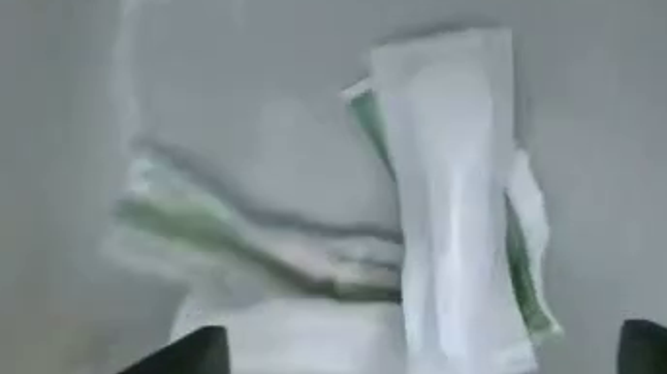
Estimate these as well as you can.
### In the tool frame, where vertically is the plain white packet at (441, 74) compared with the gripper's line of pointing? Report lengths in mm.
Shift 41 millimeters up to line up.

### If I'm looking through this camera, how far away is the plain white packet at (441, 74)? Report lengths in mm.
About 144 millimeters.

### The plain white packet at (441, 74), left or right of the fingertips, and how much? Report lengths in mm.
8 millimeters to the right, roughly.

